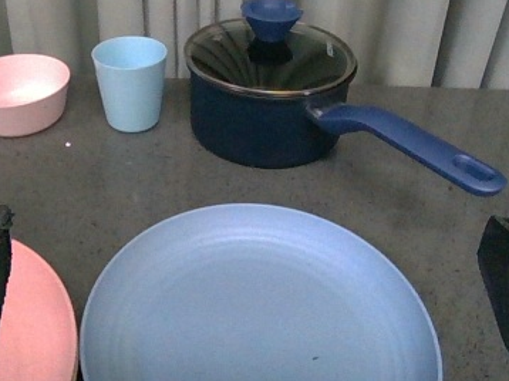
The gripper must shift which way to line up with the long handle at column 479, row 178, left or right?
right
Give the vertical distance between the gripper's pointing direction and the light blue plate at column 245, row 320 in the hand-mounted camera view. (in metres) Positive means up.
-0.25
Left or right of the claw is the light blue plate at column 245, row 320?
right
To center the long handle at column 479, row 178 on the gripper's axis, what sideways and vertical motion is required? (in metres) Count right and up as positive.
0.18, -0.16
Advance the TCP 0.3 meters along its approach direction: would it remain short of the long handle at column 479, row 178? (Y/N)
N.
